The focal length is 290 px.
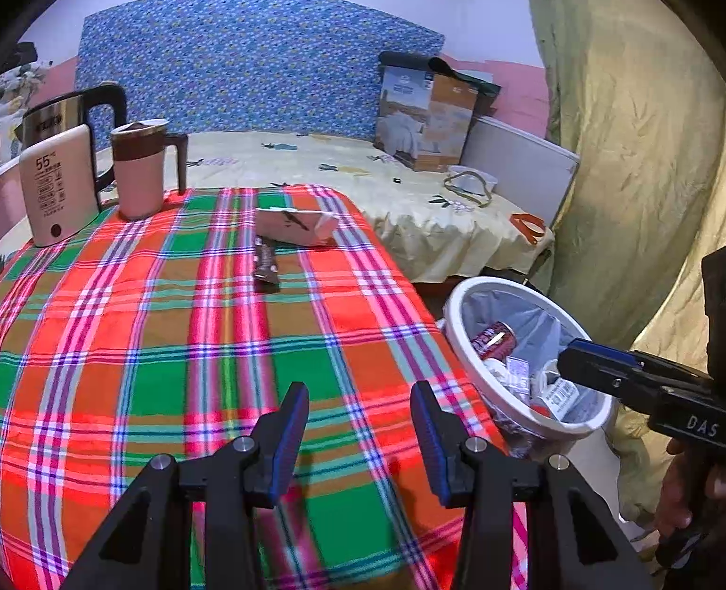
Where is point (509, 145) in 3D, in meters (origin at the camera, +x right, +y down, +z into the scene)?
(0.665, -0.692, 1.082)

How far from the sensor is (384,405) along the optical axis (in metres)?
0.186

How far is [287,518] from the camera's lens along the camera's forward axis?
0.113m

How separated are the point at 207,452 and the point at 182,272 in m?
0.182

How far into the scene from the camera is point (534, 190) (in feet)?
3.335

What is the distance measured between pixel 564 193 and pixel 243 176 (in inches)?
44.65

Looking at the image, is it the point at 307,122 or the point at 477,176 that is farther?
the point at 307,122

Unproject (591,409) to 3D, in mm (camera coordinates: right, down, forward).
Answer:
(267, 127, 240)

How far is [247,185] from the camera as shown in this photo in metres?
0.655

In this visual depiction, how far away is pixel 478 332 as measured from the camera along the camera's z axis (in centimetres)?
37.6

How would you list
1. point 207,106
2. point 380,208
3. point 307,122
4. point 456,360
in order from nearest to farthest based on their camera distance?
point 456,360 → point 380,208 → point 207,106 → point 307,122

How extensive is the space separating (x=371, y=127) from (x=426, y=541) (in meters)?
1.672

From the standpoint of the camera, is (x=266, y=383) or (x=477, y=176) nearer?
(x=266, y=383)

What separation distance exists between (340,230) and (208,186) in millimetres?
459

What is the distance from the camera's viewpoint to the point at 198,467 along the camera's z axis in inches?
2.45

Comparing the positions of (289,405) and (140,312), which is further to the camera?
(140,312)

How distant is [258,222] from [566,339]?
427mm

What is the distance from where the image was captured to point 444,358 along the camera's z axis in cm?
23.1

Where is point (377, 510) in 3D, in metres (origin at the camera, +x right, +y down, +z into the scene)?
(0.008, 0.117, 0.127)

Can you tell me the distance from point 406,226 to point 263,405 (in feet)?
1.950

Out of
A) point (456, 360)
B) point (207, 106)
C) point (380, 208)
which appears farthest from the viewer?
point (207, 106)

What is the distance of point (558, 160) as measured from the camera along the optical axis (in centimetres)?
87.6

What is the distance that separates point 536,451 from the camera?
20.4 cm
